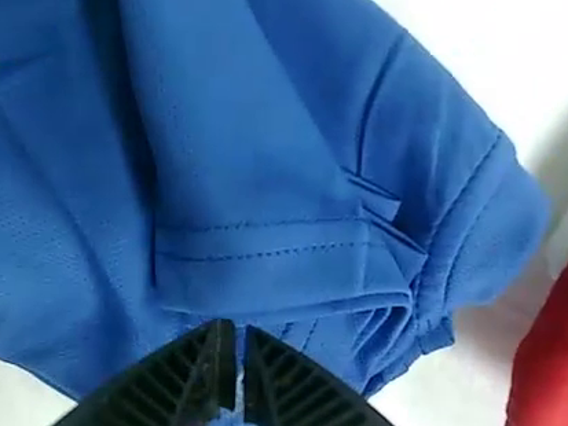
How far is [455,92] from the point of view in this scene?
16.7 cm

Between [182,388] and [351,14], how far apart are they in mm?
110

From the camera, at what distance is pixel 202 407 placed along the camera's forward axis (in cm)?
11.5

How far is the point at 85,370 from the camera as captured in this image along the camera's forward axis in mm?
179

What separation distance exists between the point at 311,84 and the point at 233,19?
0.03 m

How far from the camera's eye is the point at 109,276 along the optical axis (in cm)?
17.6

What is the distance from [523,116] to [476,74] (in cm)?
1.9

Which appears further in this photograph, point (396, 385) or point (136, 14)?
point (396, 385)

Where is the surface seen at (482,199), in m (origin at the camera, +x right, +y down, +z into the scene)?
(0.052, -0.003, 0.165)

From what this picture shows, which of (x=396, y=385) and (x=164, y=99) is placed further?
(x=396, y=385)

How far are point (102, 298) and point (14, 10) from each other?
0.268 ft

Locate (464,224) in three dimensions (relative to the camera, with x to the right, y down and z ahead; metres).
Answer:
(0.048, 0.003, 0.166)

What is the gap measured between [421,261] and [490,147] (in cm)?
3.5

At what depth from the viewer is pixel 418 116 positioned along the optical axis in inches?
6.61

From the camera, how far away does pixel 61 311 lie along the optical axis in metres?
0.18

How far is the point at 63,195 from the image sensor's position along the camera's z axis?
6.85 inches

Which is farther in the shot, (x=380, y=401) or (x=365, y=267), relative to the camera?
(x=380, y=401)

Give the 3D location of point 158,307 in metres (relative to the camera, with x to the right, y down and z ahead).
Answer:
(-0.036, 0.027, 0.178)

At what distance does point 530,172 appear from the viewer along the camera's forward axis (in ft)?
0.62

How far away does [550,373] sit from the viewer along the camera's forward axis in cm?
16.2

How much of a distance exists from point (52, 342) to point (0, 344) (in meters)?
0.01
